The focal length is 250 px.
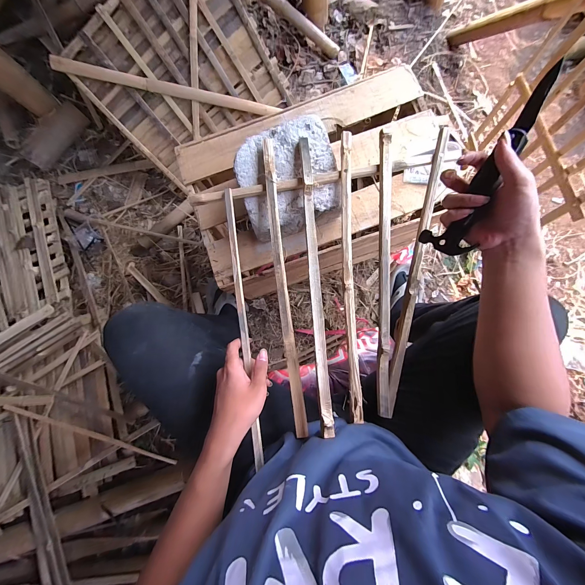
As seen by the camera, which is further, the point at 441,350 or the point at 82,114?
the point at 82,114

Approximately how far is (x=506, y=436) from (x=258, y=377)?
309 mm

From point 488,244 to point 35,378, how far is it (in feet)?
3.887

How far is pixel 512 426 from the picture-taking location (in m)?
0.285

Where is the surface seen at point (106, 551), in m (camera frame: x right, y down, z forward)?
(-0.541, 0.752, 0.721)

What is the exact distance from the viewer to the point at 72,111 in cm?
94.1

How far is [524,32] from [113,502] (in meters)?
2.267

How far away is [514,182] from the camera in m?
0.289

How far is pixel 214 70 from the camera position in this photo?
76.3cm

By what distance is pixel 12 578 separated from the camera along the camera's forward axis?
0.688 metres

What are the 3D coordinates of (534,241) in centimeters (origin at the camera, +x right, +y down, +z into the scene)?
(28.8, -6.1, 29.5)

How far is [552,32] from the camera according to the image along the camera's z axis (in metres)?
0.617

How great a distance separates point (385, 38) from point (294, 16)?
1.207 feet

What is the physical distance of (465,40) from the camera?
0.919 m

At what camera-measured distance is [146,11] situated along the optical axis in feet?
2.212

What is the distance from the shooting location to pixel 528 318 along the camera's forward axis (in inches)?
12.05

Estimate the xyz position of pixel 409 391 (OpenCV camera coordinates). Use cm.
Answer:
(22.0, 18.6, 46.6)

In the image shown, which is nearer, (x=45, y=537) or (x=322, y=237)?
(x=322, y=237)

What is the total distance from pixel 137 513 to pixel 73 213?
41.20 inches

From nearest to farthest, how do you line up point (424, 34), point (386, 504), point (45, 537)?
point (386, 504) → point (45, 537) → point (424, 34)

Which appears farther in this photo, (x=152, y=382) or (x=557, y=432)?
(x=152, y=382)

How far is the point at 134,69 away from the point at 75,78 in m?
0.178

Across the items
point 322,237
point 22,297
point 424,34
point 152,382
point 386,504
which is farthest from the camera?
point 424,34
